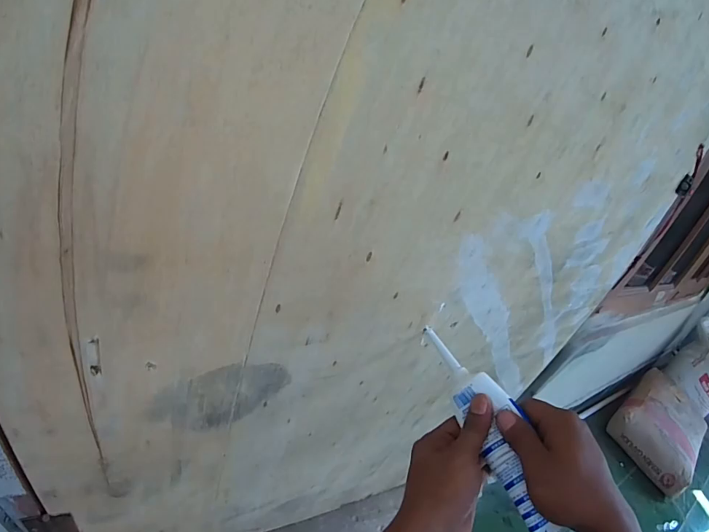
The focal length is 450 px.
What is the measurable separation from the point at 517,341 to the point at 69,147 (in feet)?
1.863

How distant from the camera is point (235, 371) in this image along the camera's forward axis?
12.94 inches

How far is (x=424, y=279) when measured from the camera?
1.201 feet

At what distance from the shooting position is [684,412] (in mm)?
1315

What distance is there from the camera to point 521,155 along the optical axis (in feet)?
1.030

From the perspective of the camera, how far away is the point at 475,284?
413 mm

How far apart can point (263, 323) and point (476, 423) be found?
20.0cm

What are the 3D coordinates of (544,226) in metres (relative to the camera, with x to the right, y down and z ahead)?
(0.181, -0.040, 0.405)

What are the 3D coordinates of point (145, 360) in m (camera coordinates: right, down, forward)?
(-0.139, 0.061, 0.271)

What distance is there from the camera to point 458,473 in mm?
315

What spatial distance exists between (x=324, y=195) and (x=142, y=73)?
127mm

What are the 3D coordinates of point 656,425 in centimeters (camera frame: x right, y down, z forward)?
(102.1, 52.0, 119.8)

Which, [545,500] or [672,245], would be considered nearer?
[545,500]

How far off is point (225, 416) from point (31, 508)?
0.248 meters

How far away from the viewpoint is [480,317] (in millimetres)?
472

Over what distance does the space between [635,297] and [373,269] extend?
821 millimetres

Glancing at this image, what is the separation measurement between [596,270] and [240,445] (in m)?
0.505

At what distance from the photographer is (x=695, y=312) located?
5.130 ft

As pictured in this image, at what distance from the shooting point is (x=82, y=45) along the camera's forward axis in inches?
5.41
